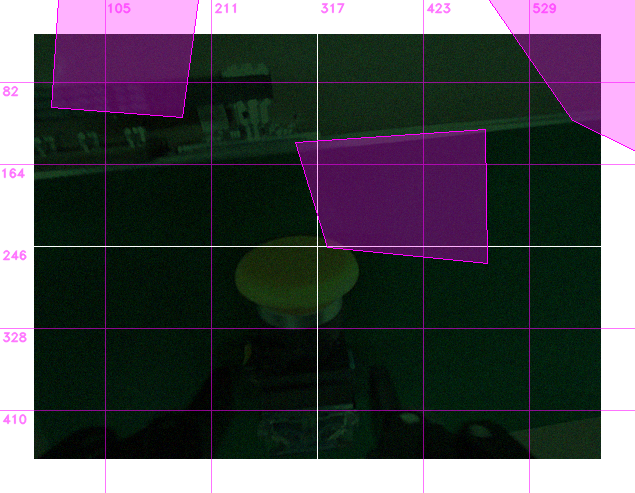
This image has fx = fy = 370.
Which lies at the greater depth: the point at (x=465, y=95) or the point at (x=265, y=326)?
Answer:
the point at (x=465, y=95)
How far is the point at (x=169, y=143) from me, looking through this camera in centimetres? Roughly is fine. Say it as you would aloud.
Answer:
eighteen centimetres
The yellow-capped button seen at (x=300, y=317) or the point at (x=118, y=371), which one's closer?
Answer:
the yellow-capped button seen at (x=300, y=317)
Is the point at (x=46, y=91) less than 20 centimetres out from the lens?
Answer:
yes
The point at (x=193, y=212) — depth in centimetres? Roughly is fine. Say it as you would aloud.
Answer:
thirteen centimetres
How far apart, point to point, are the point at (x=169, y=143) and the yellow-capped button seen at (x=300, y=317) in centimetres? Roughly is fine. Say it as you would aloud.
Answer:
twelve centimetres
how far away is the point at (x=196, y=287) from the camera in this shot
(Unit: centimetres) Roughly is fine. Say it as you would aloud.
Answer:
fourteen centimetres
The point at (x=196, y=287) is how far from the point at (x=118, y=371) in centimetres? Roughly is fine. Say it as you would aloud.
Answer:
five centimetres
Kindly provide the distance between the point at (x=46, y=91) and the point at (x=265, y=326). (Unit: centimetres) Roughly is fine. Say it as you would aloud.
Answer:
ten centimetres
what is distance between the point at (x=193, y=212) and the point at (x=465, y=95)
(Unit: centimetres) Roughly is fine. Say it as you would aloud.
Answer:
fifteen centimetres
